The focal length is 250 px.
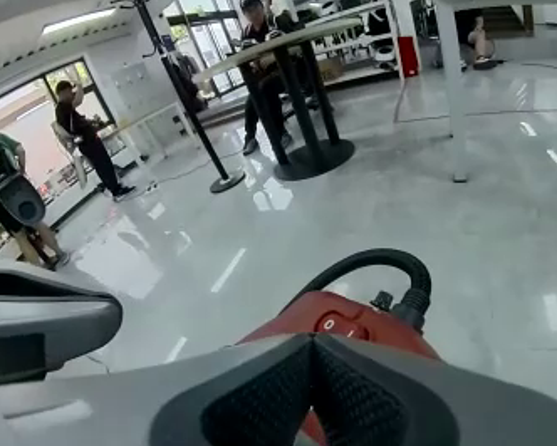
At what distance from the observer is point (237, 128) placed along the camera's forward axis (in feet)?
10.883

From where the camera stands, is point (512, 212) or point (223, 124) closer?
point (512, 212)

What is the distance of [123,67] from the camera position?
169.33 inches

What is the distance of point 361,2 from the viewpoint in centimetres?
225.0

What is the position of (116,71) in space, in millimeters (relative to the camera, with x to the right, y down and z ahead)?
(-3252, -2927, 4216)

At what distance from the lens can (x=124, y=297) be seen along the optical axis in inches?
46.95

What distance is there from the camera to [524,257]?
51.0 cm

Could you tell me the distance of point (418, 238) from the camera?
740 mm

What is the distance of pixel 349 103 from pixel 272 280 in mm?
2179

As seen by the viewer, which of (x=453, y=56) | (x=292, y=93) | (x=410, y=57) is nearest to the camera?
(x=453, y=56)

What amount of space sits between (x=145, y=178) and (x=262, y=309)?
319.0 cm

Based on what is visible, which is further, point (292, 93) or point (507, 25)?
point (507, 25)

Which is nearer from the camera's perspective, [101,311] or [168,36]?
[101,311]

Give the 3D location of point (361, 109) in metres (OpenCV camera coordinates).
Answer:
(0.721, -1.019, 2.064)

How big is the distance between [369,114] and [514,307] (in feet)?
5.966

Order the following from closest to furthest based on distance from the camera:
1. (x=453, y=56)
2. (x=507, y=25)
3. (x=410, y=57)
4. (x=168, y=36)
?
(x=453, y=56)
(x=410, y=57)
(x=507, y=25)
(x=168, y=36)

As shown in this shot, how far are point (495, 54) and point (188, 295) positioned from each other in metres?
4.094

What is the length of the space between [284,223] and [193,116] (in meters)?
0.984

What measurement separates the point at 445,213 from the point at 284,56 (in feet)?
3.162

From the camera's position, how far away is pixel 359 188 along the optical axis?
110.0cm

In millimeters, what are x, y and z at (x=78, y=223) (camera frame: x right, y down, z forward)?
(-2806, 14, 3149)

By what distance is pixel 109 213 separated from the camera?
8.741ft

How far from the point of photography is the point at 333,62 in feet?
9.475
